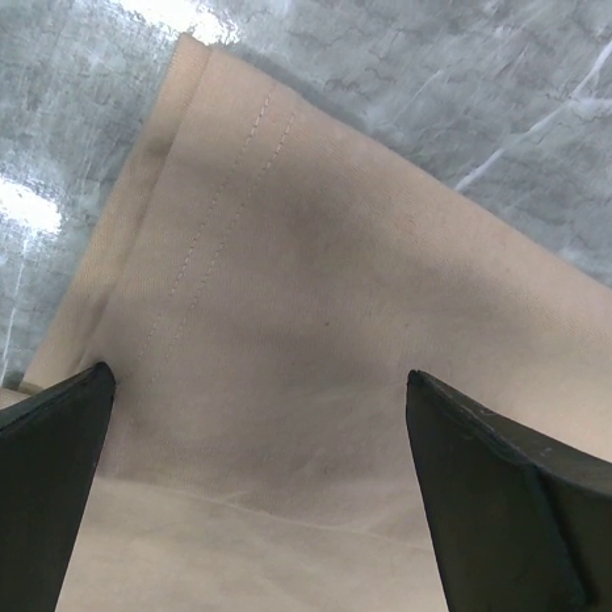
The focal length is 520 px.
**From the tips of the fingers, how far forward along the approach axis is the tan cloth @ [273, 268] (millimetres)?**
around 23 millimetres

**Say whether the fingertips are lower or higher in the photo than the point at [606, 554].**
higher

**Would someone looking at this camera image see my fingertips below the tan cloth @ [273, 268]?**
yes

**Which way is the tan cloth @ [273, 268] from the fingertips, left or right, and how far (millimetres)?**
right 5 millimetres

